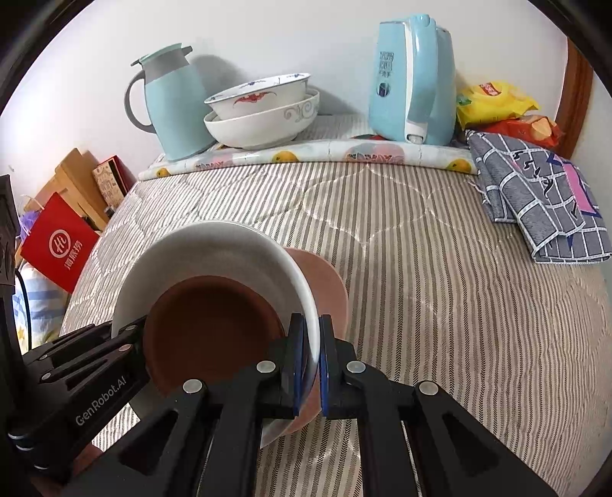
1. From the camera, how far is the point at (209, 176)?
13.4 in
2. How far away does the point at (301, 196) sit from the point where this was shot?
11.0 in
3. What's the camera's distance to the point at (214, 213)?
11.3 in
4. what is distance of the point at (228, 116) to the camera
11.2 in
